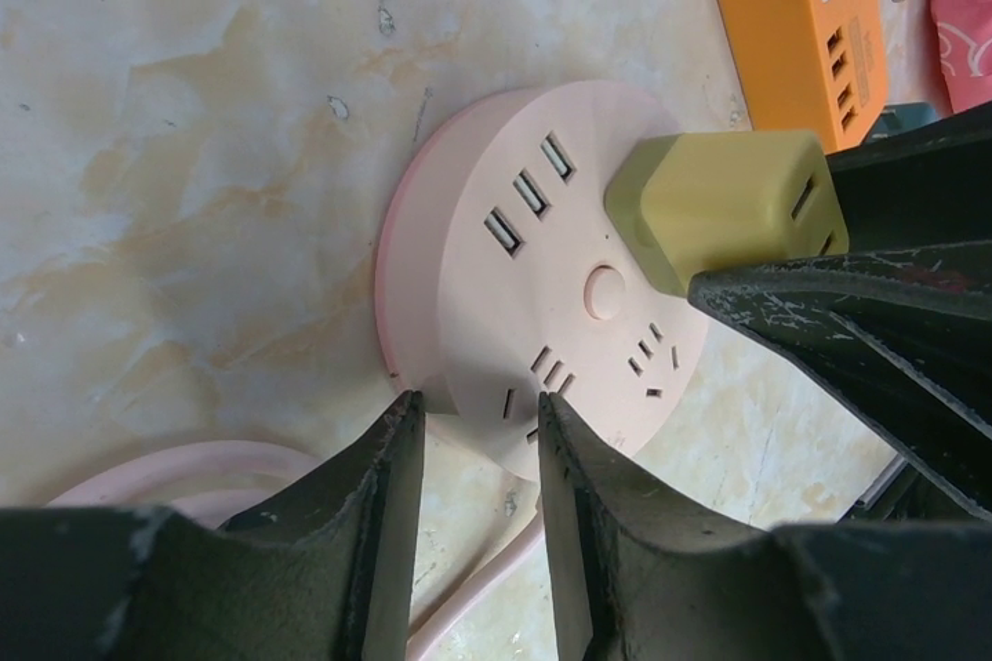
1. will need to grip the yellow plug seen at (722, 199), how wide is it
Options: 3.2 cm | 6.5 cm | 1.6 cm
3.2 cm
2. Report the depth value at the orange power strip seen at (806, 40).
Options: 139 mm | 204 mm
204 mm
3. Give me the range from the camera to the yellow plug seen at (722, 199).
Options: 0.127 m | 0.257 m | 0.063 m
0.127 m
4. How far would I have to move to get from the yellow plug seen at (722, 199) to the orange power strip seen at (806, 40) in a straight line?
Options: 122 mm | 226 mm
122 mm
